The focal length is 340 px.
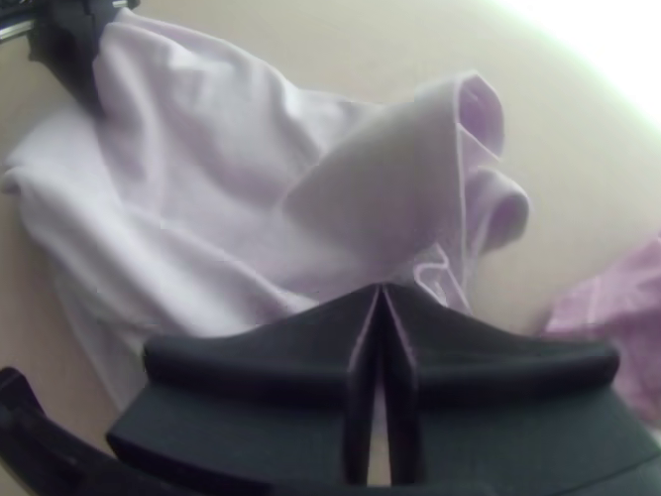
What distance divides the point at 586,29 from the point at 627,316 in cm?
36.4

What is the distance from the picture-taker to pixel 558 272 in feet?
0.517

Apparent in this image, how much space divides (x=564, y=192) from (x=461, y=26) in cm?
17.5

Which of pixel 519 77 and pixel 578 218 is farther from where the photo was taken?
pixel 519 77

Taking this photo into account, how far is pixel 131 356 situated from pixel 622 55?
51.8 centimetres

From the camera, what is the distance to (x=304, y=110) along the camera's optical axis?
0.175m

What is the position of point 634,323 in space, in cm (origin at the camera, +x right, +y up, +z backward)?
(11.8, -3.6, -9.3)

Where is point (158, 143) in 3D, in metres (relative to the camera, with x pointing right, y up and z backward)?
(-0.093, 0.051, -0.158)

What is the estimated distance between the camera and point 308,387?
40 millimetres

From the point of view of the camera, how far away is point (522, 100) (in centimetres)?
20.1

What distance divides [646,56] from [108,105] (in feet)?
1.894

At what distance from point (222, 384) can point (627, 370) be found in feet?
0.459

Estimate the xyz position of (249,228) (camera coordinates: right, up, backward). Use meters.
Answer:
(-0.037, 0.008, -0.152)

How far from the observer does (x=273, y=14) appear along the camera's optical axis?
24.0 centimetres

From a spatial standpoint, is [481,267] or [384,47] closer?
[481,267]

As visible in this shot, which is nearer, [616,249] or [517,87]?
[616,249]

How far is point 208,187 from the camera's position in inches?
6.20

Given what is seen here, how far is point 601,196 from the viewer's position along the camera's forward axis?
0.172 m

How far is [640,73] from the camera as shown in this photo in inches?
8.85

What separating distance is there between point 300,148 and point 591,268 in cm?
17.8

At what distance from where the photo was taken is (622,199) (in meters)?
0.171
